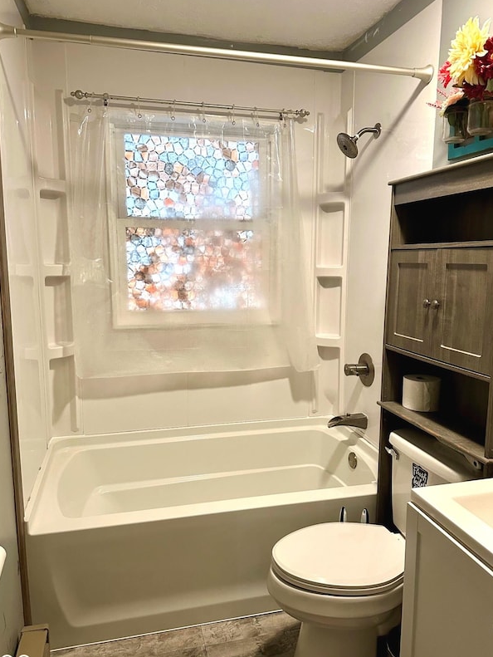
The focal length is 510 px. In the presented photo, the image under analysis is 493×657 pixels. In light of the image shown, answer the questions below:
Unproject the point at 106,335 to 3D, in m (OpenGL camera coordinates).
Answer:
(-0.68, -0.04, -2.49)

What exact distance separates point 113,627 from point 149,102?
2240mm

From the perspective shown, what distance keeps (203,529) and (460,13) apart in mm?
2048

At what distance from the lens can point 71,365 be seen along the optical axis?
2.55 meters

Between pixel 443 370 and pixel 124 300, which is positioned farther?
pixel 124 300

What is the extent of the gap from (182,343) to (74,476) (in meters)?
0.81

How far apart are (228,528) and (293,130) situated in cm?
190

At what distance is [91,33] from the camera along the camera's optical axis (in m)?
2.36

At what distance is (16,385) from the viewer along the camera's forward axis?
1.78m

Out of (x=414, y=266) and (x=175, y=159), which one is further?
(x=175, y=159)

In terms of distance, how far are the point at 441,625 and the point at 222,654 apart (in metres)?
0.96

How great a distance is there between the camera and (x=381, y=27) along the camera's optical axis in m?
2.28

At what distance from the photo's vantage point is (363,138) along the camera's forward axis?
8.11ft

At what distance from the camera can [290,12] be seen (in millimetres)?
2197

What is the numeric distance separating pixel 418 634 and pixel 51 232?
84.9 inches

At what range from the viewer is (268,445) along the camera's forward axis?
270 centimetres

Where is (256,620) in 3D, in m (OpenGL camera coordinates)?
(0.04, -1.14, -1.97)

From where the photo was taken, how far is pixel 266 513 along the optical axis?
1950 millimetres

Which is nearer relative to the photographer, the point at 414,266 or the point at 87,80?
the point at 414,266

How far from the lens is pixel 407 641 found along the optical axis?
4.24ft

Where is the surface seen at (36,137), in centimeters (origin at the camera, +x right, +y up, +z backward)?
(-96, 87, -234)
